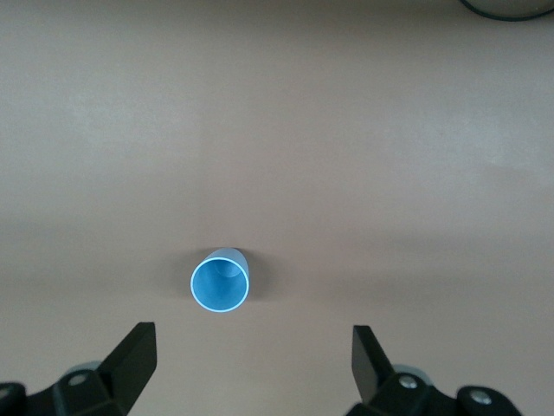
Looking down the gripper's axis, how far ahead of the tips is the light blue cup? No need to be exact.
~36 centimeters

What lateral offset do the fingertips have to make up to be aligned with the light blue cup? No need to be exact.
left: 8 centimeters

